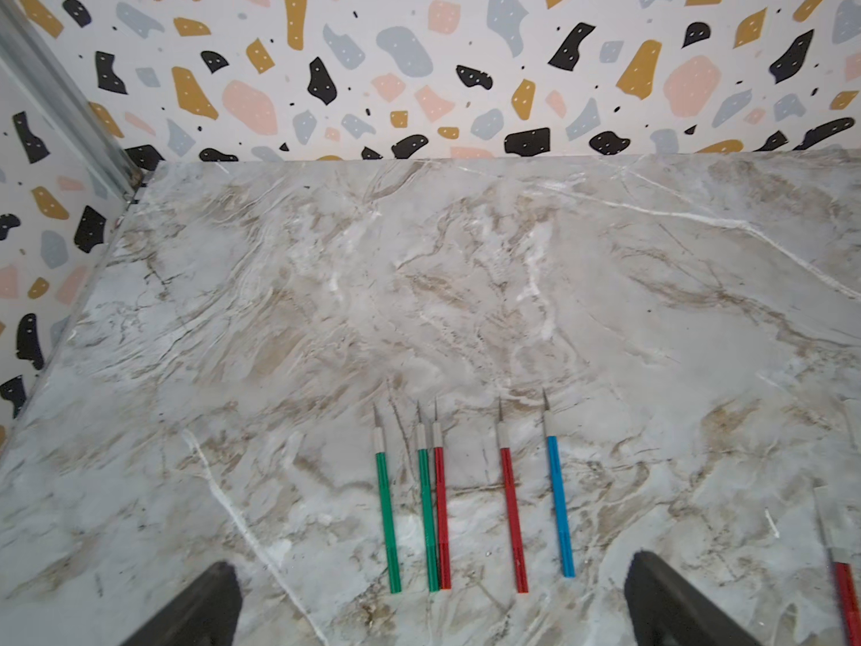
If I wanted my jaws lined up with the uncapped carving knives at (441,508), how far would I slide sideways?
Right: 11 millimetres.
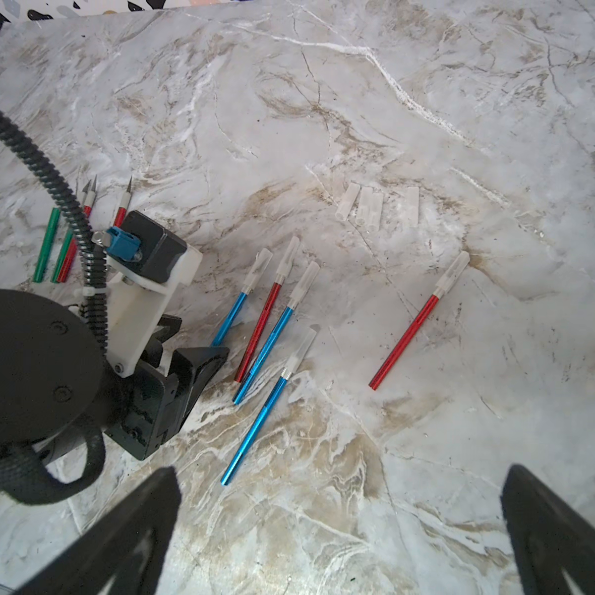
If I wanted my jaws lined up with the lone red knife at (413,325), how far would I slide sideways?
Right: 61 millimetres.
